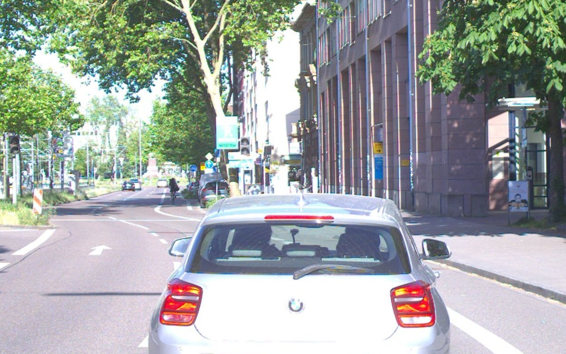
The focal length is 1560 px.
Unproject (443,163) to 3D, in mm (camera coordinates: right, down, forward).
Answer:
(5750, -480, 55793)

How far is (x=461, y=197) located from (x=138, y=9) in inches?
1096

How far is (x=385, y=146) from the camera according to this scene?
74.4 meters

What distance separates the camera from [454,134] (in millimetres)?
55691

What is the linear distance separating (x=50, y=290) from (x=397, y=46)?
4757cm

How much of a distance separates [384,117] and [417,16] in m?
13.0

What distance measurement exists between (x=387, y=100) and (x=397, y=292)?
66.3 m

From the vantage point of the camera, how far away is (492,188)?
51.8 metres

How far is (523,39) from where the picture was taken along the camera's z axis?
29785mm

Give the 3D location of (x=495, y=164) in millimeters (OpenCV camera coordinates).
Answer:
(7087, -407, 51840)

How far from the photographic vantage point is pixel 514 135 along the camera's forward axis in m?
59.1

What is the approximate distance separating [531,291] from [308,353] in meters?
13.8

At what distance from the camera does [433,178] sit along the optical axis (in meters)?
59.4

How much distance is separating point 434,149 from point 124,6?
24.3 meters

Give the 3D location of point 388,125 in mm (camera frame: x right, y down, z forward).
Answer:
(5019, -2457, 74387)

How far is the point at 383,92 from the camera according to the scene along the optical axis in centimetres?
7461

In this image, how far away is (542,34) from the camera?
29.5 meters

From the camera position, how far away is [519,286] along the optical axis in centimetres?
2302
